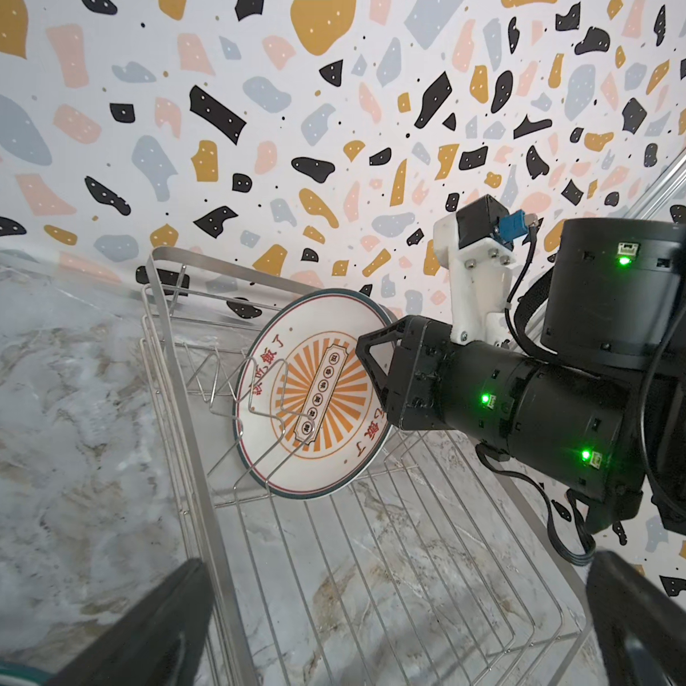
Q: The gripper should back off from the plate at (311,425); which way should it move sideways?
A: right
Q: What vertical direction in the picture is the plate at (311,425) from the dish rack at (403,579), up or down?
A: up
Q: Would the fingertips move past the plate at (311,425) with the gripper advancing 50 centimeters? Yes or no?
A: Yes
